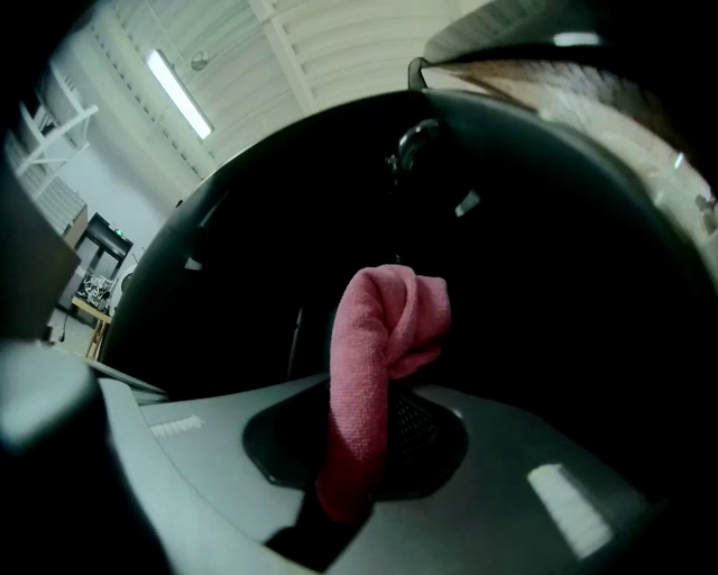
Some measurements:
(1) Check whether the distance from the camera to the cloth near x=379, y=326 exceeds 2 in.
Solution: Yep.
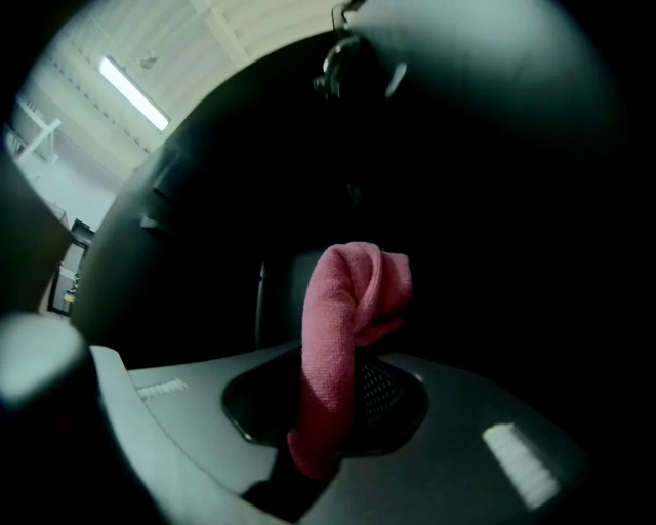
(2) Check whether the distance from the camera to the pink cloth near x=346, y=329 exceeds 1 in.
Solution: Yep.
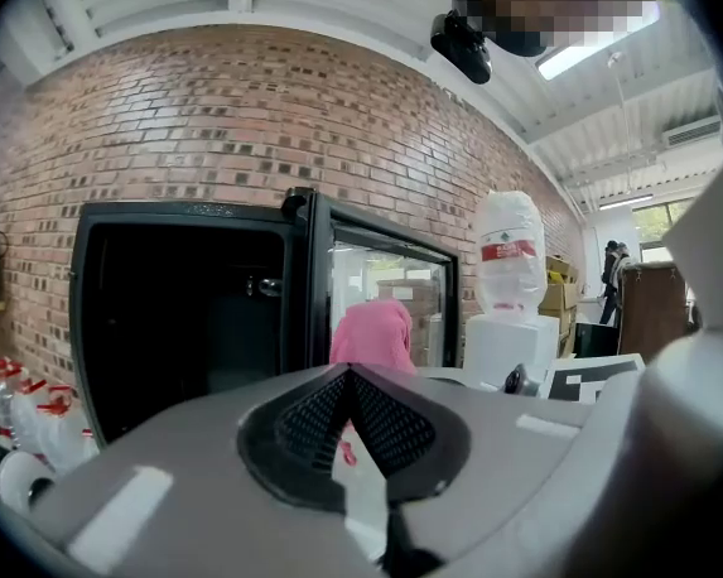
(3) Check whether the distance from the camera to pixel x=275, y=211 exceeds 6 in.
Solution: Yep.
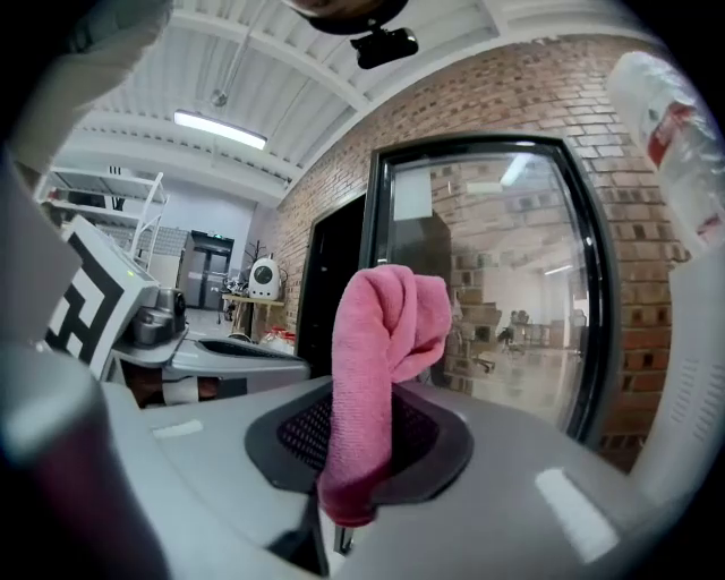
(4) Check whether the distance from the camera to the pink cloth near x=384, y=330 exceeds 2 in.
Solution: Yep.
